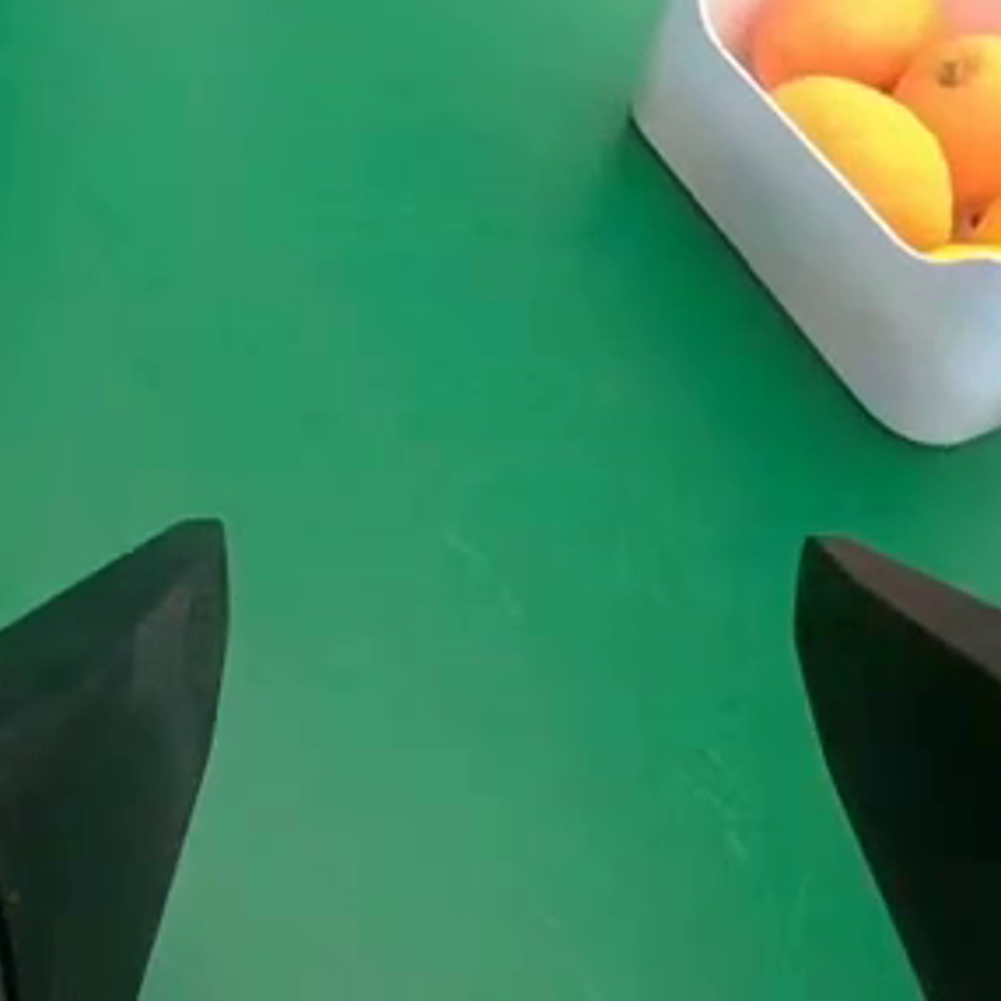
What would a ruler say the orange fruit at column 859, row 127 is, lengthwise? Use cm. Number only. 6.5
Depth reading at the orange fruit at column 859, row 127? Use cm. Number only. 36.0
